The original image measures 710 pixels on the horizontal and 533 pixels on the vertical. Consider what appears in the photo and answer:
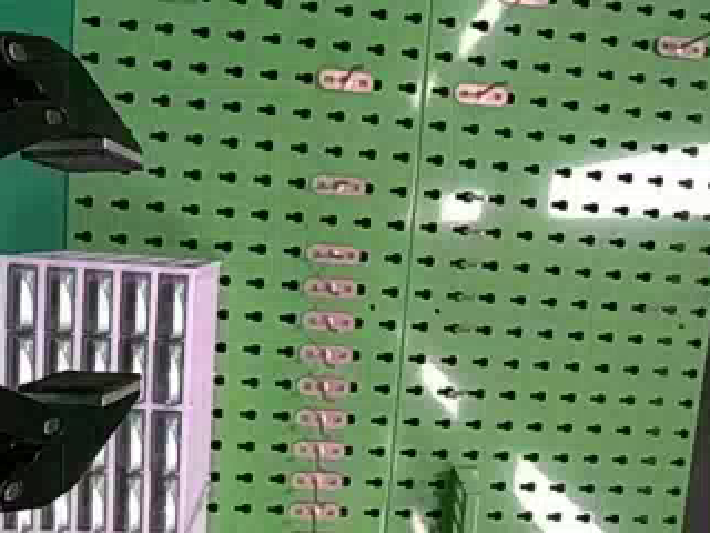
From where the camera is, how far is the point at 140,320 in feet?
1.759

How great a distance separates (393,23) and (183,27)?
29.8 cm

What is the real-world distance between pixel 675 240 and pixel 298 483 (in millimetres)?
696

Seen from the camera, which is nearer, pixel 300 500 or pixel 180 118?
pixel 180 118

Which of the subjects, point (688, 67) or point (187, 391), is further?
point (688, 67)

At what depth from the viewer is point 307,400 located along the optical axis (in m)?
0.720

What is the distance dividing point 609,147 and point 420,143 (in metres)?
0.290

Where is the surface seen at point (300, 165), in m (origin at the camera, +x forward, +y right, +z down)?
(0.693, -0.079, -0.146)

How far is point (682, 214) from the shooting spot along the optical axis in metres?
0.762

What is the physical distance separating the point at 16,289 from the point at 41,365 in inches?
3.54

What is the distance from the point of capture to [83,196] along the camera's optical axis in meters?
0.666

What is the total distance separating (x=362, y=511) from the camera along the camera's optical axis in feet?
2.434

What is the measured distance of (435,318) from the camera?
72.9 centimetres

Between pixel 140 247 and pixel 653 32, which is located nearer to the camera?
pixel 140 247

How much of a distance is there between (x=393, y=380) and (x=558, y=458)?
0.306m

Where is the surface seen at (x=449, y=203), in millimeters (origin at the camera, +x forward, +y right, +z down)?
(717, 140, -94)

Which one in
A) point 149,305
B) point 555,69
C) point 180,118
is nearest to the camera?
point 149,305

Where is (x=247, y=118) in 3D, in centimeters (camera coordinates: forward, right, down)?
(68.0, -15.4, -21.1)

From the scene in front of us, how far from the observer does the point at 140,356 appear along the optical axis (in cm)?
54.1

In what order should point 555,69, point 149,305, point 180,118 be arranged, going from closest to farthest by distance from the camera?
point 149,305 → point 180,118 → point 555,69

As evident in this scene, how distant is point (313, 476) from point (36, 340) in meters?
0.430

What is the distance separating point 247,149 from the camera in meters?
0.684

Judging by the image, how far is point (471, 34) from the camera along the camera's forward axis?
700 mm
